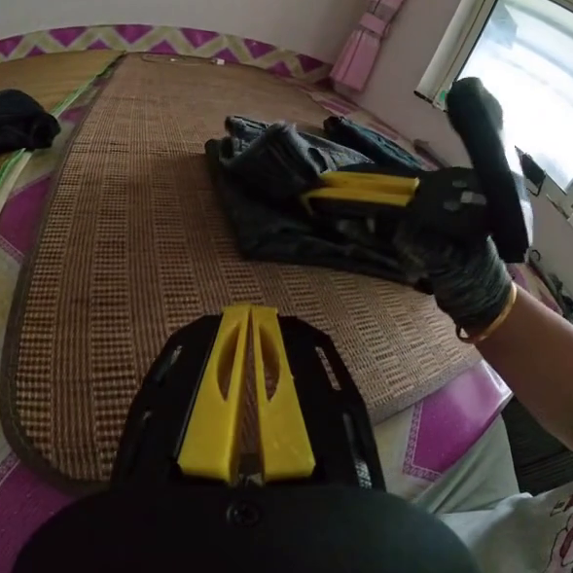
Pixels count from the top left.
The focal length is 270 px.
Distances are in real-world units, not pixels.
Based on this photo, what's the distance between the spot at (180, 197) and the spot at (395, 76)?
The straight-line distance between the spot at (180, 197) and the spot at (395, 76) is 188.4 centimeters.
Could you tell me how far apart the spot at (474, 370) and the spot at (96, 333) really are?
Measured point to point, the spot at (474, 370) and the spot at (96, 333) are 47.1 centimeters apart.
From the camera, how far is the spot at (103, 302)?
The spot at (103, 302) lies at roughly 20.2 centimeters from the camera.
How far are the spot at (451, 409) and the spot at (103, 302) from each other?
The distance separating the spot at (451, 409) and the spot at (103, 302) is roughly 39.9 centimeters.
Guess how far the spot at (278, 219) is from the lens.
In camera coordinates, the spot at (278, 219) has a depth of 31.4 centimeters.
what is distance of the spot at (451, 409) to the camera
The depth at the spot at (451, 409) is 28.8 centimeters.
The spot at (395, 76): how much farther than the spot at (96, 333)?
Compared with the spot at (96, 333), the spot at (395, 76) is farther from the lens by 124.4 centimeters.
